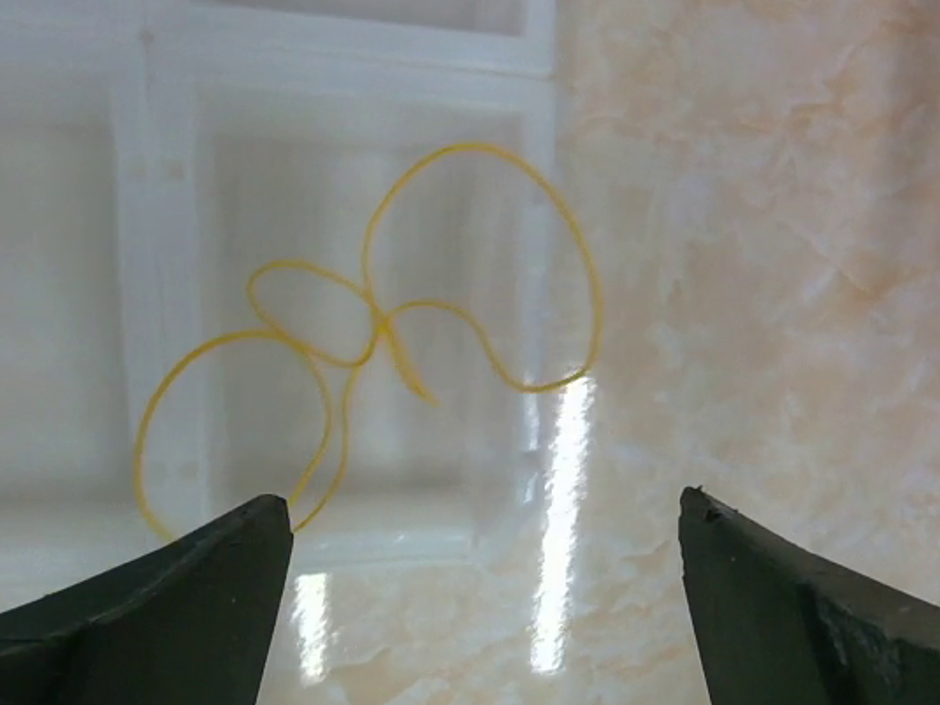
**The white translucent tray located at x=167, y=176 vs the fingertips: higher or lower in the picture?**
higher

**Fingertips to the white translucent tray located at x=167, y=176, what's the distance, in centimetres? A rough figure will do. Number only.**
13

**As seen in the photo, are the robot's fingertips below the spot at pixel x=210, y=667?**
no

